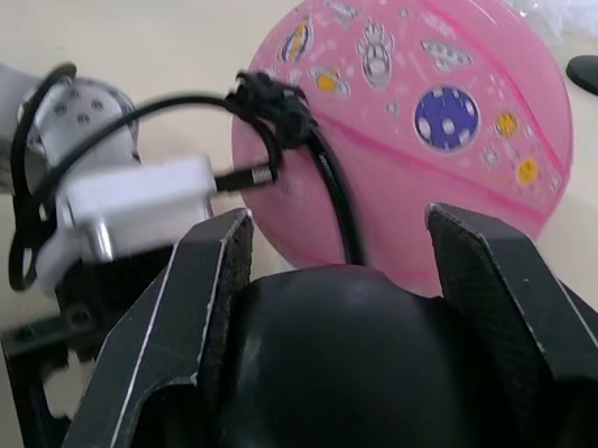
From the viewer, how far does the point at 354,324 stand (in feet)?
0.24

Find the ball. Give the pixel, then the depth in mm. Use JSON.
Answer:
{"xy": [447, 131], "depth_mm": 209}

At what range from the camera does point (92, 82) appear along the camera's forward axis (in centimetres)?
23.8

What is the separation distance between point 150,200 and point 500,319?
0.423 feet

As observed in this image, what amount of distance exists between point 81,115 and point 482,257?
0.666ft

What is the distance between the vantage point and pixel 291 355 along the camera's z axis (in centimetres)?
6.9

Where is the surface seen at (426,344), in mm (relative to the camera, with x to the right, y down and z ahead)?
(18, 17, 72)

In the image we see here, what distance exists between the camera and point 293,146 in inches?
8.08

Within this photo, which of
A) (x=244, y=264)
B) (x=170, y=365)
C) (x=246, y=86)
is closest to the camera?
(x=170, y=365)

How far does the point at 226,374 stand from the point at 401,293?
0.03 m

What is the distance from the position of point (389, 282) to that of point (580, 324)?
0.095ft

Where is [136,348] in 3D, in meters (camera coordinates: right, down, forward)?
(-0.020, 0.015, 0.062)

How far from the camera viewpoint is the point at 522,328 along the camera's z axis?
2.47 inches

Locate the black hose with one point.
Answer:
(334, 186)

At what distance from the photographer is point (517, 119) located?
0.698 feet

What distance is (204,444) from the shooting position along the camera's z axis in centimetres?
6.3

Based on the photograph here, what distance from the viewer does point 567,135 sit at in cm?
22.8

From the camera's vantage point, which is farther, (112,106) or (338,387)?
(112,106)

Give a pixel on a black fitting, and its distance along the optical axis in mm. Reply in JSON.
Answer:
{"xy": [263, 106], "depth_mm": 202}

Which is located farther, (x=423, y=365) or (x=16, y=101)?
(x=16, y=101)
